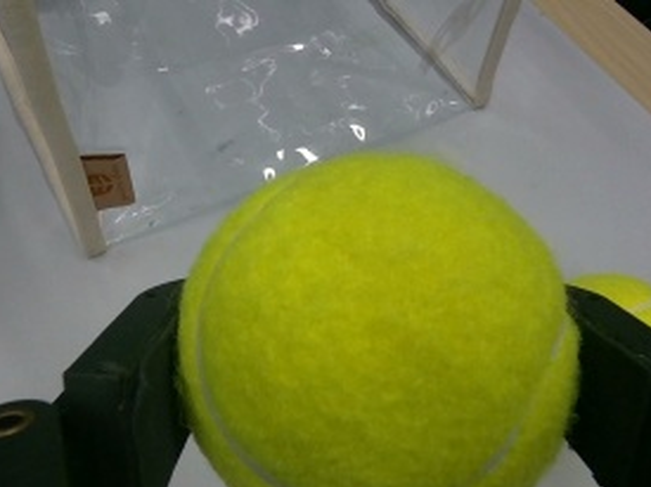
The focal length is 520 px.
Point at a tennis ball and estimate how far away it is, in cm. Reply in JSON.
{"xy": [377, 334], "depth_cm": 6.6}
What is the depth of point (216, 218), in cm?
26.8
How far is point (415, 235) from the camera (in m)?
0.070
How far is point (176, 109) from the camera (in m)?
0.301
